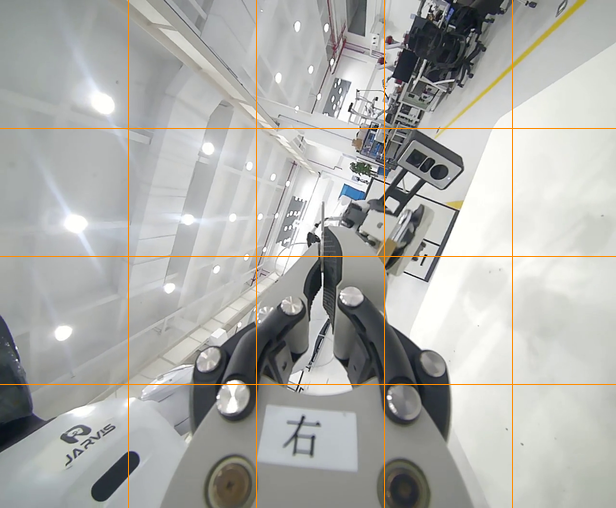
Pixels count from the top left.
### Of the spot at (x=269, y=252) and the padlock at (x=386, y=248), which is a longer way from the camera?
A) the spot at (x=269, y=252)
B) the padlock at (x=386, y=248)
A

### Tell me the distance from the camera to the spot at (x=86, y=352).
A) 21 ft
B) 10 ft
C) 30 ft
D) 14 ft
B

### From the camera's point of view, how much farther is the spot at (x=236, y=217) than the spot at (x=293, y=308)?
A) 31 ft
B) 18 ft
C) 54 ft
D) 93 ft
B

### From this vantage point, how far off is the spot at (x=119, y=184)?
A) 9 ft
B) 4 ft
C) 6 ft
A

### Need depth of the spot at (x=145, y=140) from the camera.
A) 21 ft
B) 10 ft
B

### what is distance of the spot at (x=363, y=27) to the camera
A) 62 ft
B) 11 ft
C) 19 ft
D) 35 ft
C

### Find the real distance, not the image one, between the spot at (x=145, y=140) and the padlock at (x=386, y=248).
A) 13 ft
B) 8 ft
A

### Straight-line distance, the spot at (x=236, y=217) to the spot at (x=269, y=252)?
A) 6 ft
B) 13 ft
A

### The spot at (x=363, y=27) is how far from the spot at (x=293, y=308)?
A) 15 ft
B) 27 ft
B

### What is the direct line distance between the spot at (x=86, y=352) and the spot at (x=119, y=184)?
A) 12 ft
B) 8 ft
B

